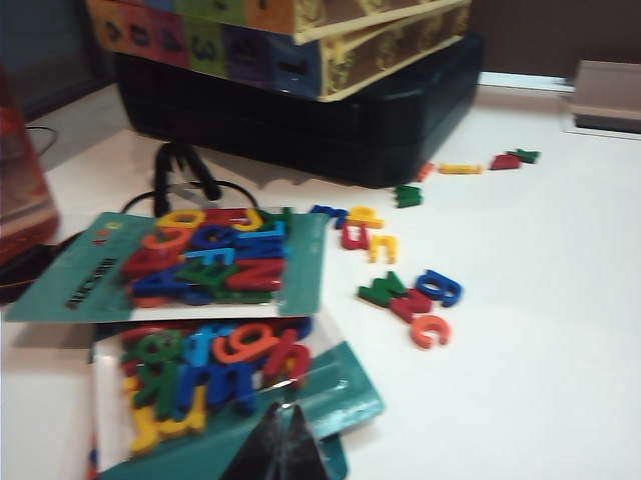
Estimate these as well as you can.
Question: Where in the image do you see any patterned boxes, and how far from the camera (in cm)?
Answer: x=299, y=35, 31.5 centimetres

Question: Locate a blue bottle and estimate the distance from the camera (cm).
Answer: not in view

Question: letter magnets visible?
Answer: yes

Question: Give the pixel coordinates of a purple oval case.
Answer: not visible

